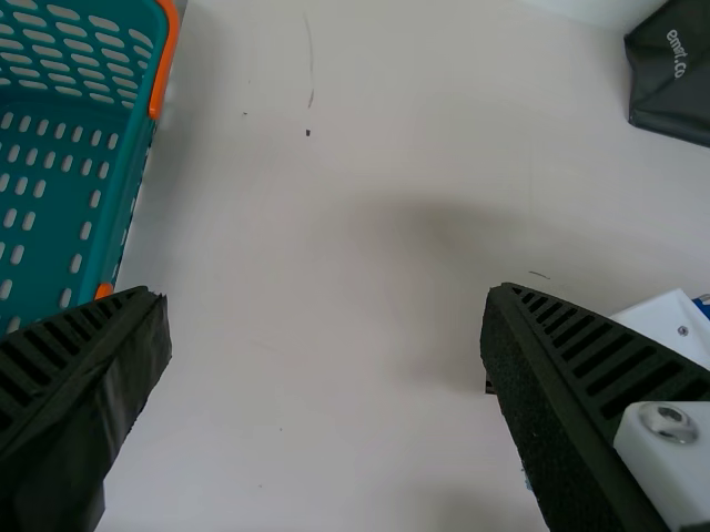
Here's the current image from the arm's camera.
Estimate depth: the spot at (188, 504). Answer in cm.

That's 30.9 cm.

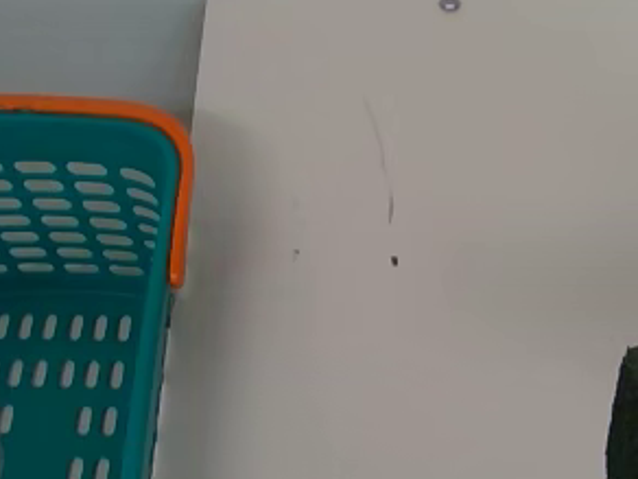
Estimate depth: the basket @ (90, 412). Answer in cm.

That's 60.1 cm.

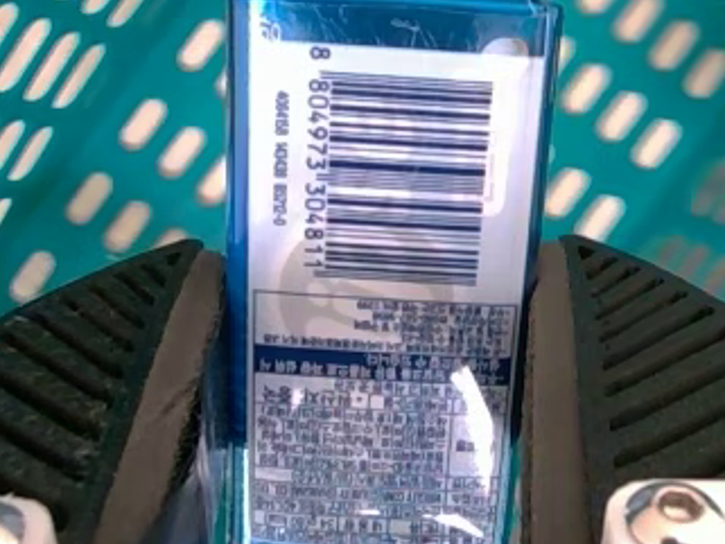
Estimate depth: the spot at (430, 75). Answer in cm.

That's 10.6 cm.

